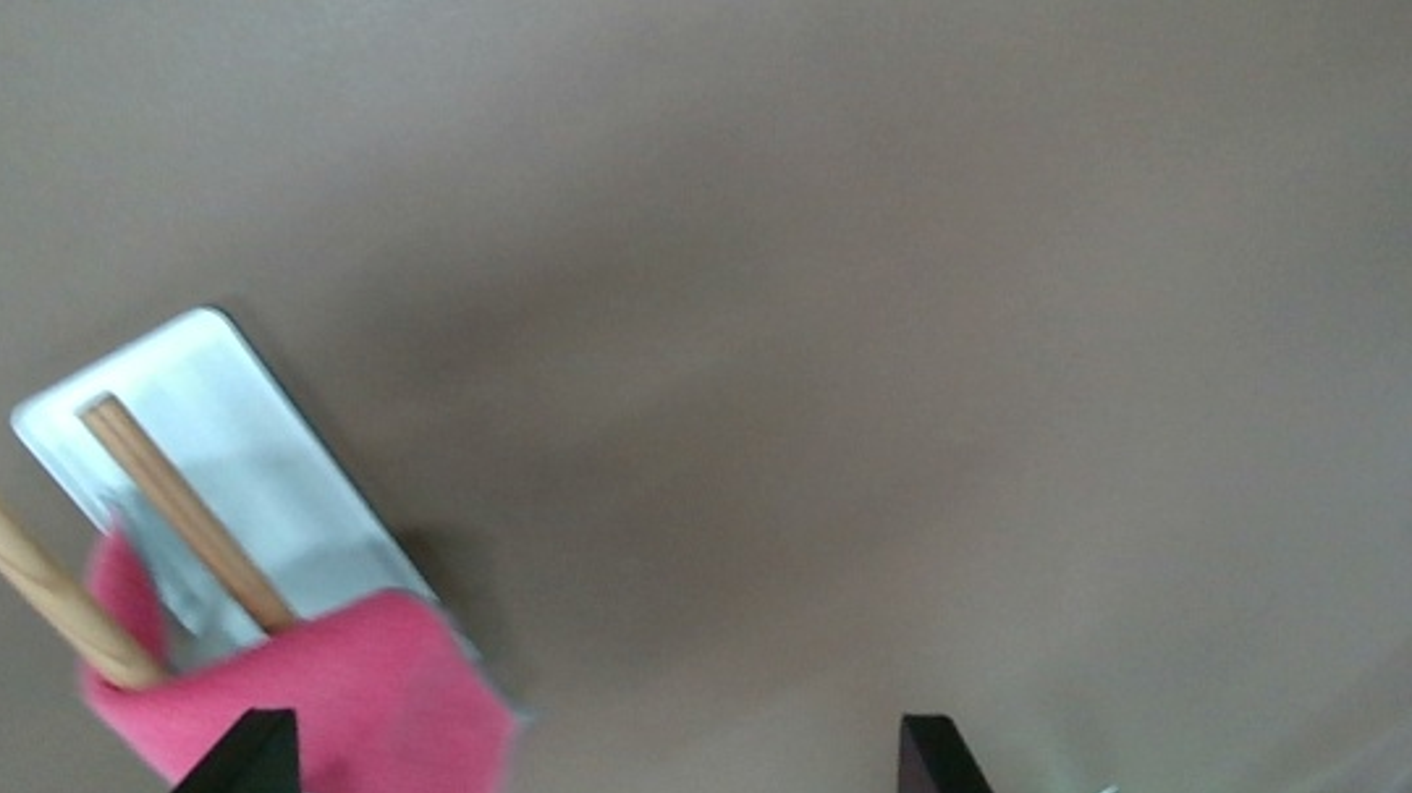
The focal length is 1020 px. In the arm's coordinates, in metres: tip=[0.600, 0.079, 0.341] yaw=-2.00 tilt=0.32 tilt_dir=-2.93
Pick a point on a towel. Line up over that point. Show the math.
Towel: at (407, 736)
Where the gripper would land: (505, 241)
Offset right in the image ≈ -0.060 m
Offset up in the image ≈ -0.188 m
Image right, in the arm's axes = (cos(yaw), sin(yaw)) = (cos(-2.00), sin(-2.00)) = (-0.416, -0.909)
Image up, in the arm's axes = (-sin(yaw), cos(yaw)) = (0.909, -0.416)
Move = offset right · image right + offset up · image up = -0.060 · (-0.416, -0.909) + (-0.188) · (0.909, -0.416) = (-0.146, 0.133) m
Target = tip + move = (0.600, 0.079) + (-0.146, 0.133) = (0.454, 0.212) m
Length of the move = √((-0.146)² + 0.133²) = 0.197 m
Lined up to begin with (within 0.02 m)? 0.197 ≥ 0.02, so no
